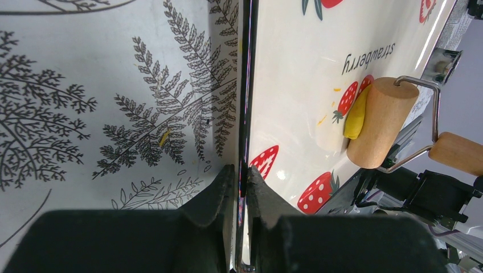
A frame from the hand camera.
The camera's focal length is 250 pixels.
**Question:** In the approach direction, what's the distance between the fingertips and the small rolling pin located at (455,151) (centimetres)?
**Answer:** 5.9 cm in the pointing direction.

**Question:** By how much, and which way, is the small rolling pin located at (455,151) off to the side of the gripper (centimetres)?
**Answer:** Best guess: 20.6 cm to the right.

